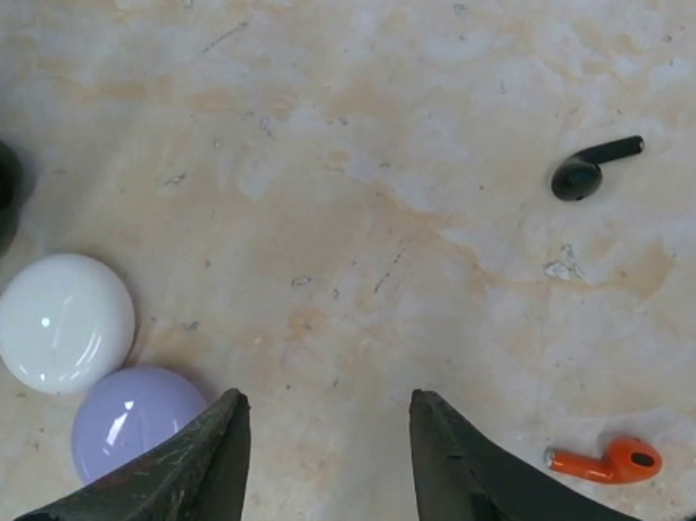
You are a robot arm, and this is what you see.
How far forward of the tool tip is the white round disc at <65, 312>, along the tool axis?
I'd say 6 centimetres.
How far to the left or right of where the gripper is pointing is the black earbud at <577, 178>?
7 centimetres to the right, roughly.
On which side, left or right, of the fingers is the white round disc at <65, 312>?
I'd say left.
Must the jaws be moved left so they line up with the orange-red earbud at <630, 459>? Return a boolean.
false
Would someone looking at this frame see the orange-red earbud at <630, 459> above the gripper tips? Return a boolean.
False.
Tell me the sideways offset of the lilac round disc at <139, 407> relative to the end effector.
Estimate: 6 centimetres to the left.
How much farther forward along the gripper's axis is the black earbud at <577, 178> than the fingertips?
Something like 8 centimetres.
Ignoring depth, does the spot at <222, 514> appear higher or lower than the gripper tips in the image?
The spot at <222, 514> is lower in the image.
